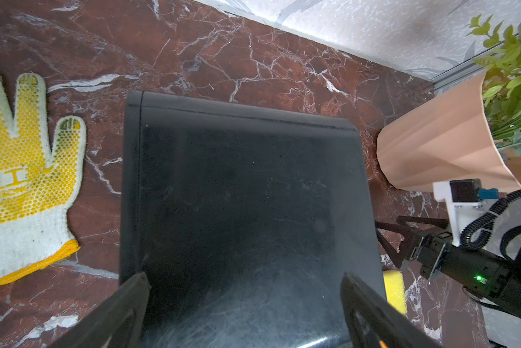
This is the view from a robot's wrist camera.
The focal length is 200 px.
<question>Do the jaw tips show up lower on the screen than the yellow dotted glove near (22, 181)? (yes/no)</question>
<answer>Yes.</answer>
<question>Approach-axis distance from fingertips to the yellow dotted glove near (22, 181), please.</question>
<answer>The yellow dotted glove near (22, 181): 13.3 cm.</answer>
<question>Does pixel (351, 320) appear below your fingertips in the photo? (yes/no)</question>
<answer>Yes.</answer>
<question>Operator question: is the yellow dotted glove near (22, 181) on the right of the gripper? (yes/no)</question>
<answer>No.</answer>
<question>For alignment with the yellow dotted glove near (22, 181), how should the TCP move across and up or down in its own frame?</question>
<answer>Go 25.3 cm to the left and 2.1 cm down.</answer>
